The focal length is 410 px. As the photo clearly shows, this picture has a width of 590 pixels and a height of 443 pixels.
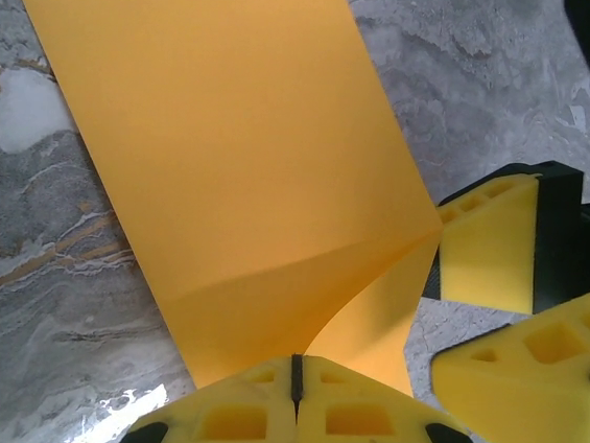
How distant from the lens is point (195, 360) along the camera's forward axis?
120 mm

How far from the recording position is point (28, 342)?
0.094 meters

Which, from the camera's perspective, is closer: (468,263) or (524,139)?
(468,263)

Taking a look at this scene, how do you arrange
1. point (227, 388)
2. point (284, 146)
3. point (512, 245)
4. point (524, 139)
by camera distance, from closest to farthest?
1. point (227, 388)
2. point (284, 146)
3. point (512, 245)
4. point (524, 139)

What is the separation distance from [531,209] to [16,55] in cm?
16.4

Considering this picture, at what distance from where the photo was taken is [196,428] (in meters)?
0.062

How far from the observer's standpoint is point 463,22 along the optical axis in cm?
21.1

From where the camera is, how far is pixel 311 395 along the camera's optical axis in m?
0.070

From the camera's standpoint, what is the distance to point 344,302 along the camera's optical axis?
138 mm

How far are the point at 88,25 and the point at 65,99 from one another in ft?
0.064

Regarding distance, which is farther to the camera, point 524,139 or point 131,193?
point 524,139

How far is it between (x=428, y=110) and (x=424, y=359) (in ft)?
0.388

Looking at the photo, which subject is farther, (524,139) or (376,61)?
(524,139)

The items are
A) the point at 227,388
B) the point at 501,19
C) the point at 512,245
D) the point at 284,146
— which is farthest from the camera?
the point at 501,19

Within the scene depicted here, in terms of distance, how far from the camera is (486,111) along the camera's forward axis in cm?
22.8

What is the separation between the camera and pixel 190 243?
0.116 meters

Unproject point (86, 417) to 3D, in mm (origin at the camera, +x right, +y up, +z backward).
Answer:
(-53, -50, -102)

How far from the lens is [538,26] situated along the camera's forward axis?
0.880 ft

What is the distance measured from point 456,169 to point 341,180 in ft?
0.310

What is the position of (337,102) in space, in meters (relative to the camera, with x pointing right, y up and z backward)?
(0.015, 0.042, -0.145)

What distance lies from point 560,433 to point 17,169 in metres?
0.131

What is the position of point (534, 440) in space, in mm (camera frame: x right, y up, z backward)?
(53, -48, -89)

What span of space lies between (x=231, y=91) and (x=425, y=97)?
0.107m
